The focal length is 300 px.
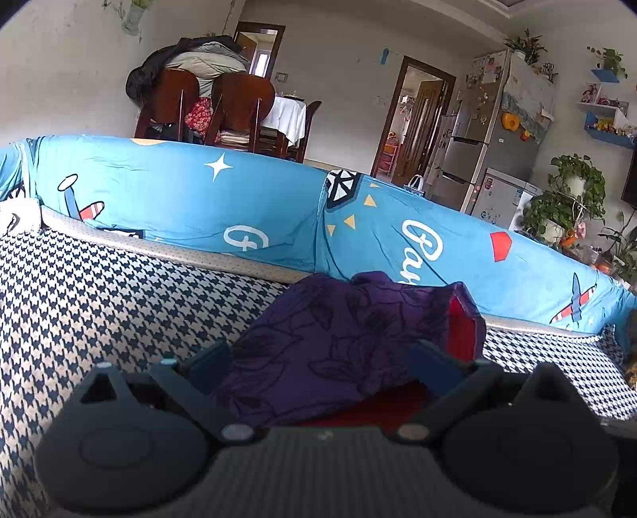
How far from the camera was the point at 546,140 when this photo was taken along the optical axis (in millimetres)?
1824

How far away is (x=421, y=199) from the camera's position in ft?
1.627

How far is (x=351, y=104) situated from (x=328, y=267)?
155.11 inches

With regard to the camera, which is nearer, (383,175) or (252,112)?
(252,112)

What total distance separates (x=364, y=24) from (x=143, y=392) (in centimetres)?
462.8

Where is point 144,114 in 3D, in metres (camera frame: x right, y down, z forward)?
(-1.027, -0.913, 1.273)

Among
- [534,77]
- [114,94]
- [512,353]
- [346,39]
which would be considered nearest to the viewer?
[512,353]

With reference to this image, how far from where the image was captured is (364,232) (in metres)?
0.480

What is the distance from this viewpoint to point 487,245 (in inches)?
19.75

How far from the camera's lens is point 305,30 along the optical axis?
120.14 inches

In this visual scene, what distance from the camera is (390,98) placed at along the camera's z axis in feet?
11.838

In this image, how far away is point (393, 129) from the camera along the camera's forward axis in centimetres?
430.9

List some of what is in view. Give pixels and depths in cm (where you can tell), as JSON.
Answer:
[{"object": "blue cartoon-print cover", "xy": [179, 199], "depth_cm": 45.0}, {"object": "houndstooth sofa seat", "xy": [100, 299], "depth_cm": 31.4}, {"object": "fridge", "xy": [478, 132], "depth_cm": 201.1}, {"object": "purple floral garment", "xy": [339, 331]}]

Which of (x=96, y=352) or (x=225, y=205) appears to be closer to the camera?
(x=96, y=352)

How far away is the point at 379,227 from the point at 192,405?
1.458ft

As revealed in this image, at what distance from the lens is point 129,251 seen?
16.59 inches

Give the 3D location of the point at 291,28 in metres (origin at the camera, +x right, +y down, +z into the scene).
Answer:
(-0.462, -3.413, 3.027)

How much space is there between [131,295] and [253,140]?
1395 mm
